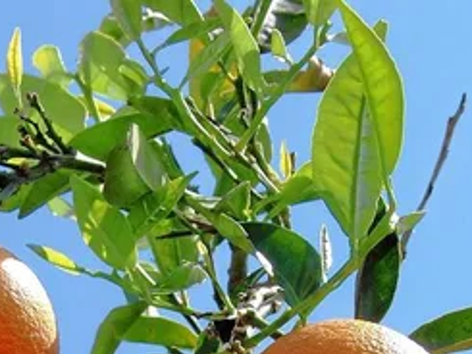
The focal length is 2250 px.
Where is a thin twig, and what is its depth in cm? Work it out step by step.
Location: (438, 164)
Opposite edges: (403, 249), (465, 95)
Apparent size = sqrt((465 - 403)^2 + (249 - 95)^2) = 166 px
Actual size: about 5.5 cm
Distance = focal length * actual size / apparent size = 2250 * 5.5 / 166 = 74.5 cm
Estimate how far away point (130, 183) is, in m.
0.720
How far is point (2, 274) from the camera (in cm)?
72.5
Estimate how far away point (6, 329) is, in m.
0.714
